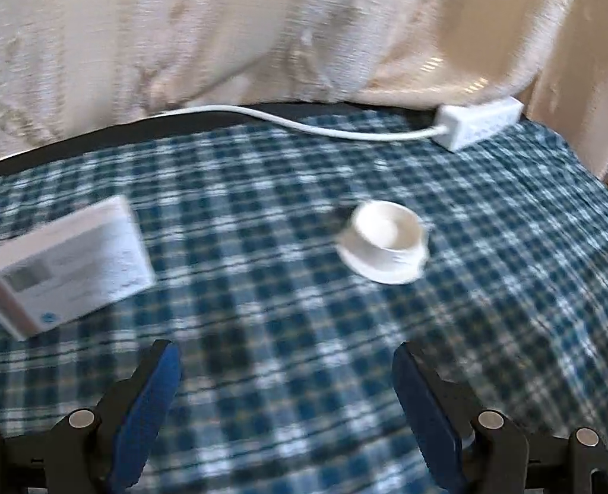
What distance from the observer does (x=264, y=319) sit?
0.208 meters

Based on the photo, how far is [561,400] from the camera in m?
0.179

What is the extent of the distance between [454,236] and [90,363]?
0.269m

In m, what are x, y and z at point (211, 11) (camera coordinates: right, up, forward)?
(-0.082, 0.218, 0.280)

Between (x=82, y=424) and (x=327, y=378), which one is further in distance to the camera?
(x=327, y=378)

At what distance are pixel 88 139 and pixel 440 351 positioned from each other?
0.373m

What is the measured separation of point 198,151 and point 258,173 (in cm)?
6.6

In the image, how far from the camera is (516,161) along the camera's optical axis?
14.63 inches

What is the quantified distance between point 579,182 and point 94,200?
0.542 metres

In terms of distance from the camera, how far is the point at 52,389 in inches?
6.19

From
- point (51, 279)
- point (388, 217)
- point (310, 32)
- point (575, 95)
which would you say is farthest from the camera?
point (575, 95)

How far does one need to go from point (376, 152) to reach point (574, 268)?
21.9 centimetres

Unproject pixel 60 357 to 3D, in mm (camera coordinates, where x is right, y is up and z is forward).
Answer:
(-140, -64, 171)

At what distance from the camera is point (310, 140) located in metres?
0.349

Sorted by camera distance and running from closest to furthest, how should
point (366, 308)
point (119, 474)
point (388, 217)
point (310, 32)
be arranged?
point (119, 474)
point (366, 308)
point (388, 217)
point (310, 32)

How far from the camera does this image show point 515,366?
0.644ft

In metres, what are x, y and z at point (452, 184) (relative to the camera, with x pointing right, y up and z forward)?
(0.141, 0.059, 0.324)

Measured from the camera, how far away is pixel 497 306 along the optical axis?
22.9cm

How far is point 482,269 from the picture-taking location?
251 millimetres

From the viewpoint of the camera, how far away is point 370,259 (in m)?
0.237

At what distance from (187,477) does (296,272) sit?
140 mm

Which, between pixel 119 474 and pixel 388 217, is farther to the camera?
pixel 388 217

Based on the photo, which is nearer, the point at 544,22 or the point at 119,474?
the point at 119,474
